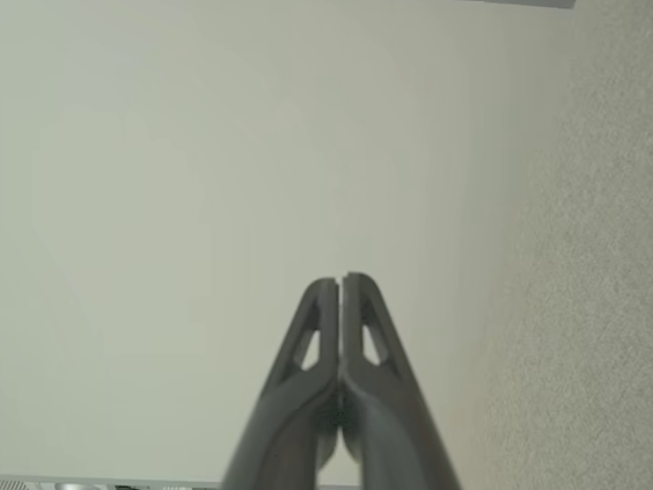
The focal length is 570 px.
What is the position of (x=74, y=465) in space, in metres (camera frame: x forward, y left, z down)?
(1.133, 0.479, 0.418)

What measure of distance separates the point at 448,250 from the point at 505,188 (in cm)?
12.4

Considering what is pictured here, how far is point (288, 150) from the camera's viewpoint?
0.73m

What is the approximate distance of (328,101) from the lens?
0.68 meters

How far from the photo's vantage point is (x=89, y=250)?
0.82 meters

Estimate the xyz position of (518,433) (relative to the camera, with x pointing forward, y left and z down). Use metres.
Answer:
(0.380, -0.125, 0.122)

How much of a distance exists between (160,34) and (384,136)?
294mm

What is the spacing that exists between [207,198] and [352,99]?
0.791ft

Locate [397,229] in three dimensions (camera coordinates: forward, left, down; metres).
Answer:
(0.794, -0.100, -0.022)

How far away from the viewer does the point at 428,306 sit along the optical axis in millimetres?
879

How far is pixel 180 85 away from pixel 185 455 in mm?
732

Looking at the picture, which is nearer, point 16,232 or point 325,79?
point 325,79

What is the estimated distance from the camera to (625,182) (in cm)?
25.4

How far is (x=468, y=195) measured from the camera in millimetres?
756

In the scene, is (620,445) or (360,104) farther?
(360,104)

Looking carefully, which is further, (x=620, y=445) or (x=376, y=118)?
(x=376, y=118)

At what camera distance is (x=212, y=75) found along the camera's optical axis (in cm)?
67.0

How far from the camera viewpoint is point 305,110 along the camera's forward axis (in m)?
0.69

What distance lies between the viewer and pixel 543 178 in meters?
0.37

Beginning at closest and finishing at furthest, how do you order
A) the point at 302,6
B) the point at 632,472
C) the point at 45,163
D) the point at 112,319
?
the point at 632,472
the point at 302,6
the point at 45,163
the point at 112,319

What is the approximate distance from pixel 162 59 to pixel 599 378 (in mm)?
577

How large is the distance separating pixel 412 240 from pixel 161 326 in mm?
414

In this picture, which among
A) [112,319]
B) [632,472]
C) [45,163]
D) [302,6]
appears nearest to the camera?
[632,472]
